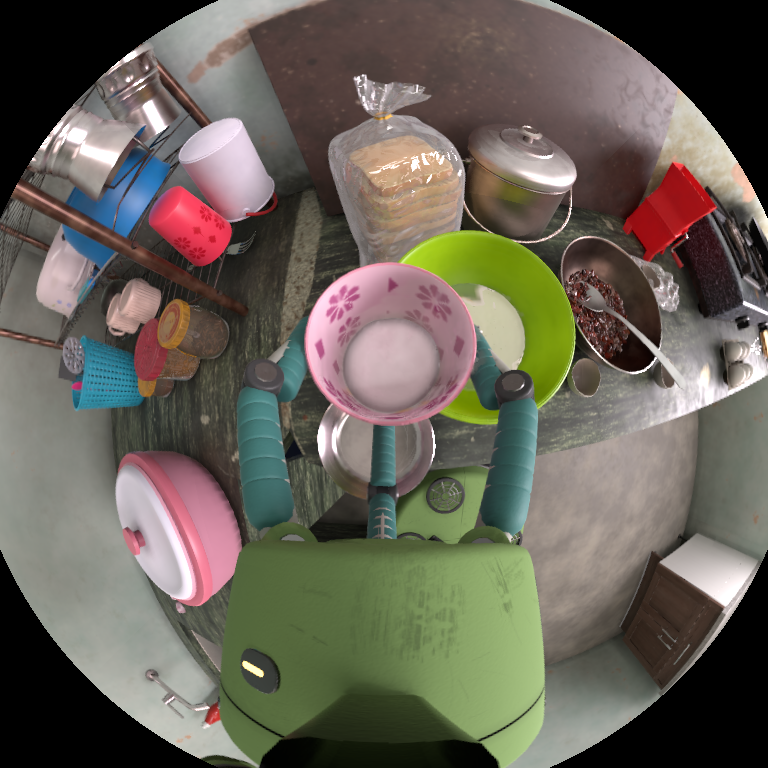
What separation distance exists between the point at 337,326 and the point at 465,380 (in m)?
0.069

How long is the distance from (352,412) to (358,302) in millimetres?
60

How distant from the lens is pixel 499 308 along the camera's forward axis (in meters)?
0.247

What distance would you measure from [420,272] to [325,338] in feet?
0.173

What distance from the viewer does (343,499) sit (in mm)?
1092

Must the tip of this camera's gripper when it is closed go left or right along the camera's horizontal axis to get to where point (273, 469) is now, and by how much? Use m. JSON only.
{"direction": "left", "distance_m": 0.030}

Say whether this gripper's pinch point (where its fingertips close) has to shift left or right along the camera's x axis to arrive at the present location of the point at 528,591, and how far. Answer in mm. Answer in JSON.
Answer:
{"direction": "right", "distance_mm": 26}

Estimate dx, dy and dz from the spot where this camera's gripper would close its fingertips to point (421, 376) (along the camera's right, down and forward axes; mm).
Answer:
(19, 1, 10)

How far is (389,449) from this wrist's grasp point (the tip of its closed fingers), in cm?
4.4

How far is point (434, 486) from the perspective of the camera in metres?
0.811

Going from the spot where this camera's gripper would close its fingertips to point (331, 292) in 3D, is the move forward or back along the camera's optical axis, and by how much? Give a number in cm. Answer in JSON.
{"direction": "back", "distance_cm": 3.0}

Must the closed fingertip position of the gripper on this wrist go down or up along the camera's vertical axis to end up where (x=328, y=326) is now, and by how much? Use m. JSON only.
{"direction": "up", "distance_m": 0.022}

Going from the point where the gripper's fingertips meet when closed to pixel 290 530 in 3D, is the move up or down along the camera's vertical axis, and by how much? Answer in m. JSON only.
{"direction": "down", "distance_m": 0.039}

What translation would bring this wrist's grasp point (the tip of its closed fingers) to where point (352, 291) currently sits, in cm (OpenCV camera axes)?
(-1.6, -3.8, -1.9)

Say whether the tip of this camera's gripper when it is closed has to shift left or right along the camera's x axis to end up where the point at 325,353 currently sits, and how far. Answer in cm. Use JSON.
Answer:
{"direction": "left", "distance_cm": 3.0}

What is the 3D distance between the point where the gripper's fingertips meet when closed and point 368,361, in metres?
0.021

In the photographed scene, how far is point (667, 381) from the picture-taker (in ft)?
0.647

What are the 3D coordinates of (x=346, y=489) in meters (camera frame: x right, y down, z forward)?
(-0.039, 0.110, 0.246)

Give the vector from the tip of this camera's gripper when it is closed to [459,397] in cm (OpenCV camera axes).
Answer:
(7.2, 1.8, 10.8)

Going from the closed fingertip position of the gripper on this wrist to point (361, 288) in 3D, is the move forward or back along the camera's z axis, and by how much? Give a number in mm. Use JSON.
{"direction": "back", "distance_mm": 18}
